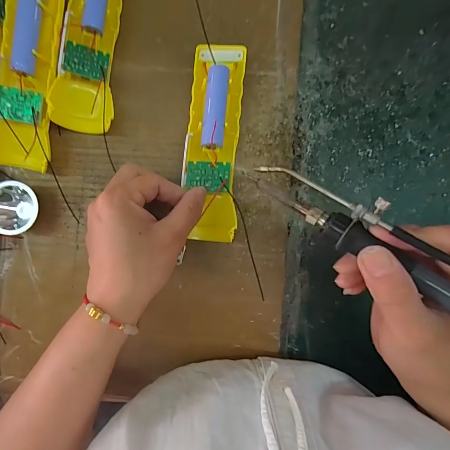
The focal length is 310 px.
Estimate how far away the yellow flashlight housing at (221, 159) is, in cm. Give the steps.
Endpoints: (218, 44), (207, 241)
Real size ≈ 16.0 cm
Apparent size = sqrt((218 - 207)^2 + (241 - 44)^2) = 197 px
Depth = focal length * real size / apparent size = 310 * 16.0 / 197 = 25.2 cm
